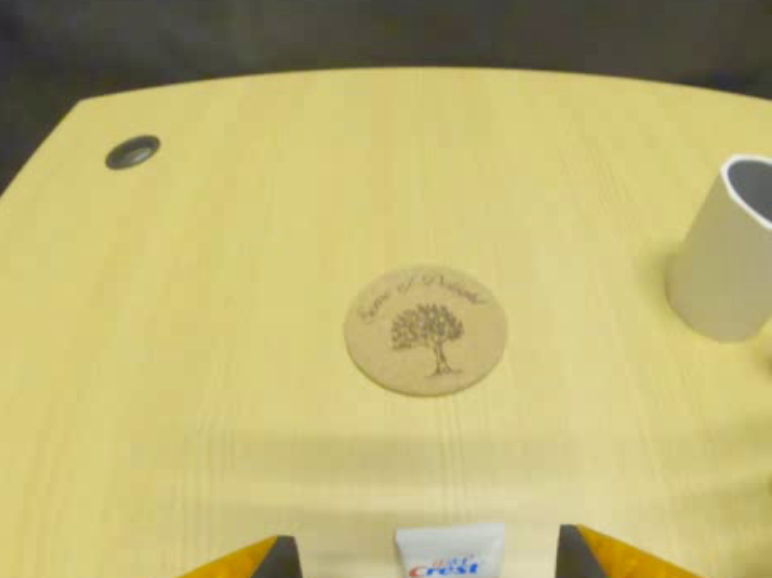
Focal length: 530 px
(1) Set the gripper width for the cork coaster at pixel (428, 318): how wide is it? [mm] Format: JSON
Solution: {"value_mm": 94}
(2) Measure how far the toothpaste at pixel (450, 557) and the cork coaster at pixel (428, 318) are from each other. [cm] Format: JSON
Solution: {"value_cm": 15.7}
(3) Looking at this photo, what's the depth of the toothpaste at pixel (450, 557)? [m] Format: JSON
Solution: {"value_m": 0.206}
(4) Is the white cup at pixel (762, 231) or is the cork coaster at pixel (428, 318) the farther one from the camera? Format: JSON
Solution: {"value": "cork coaster"}
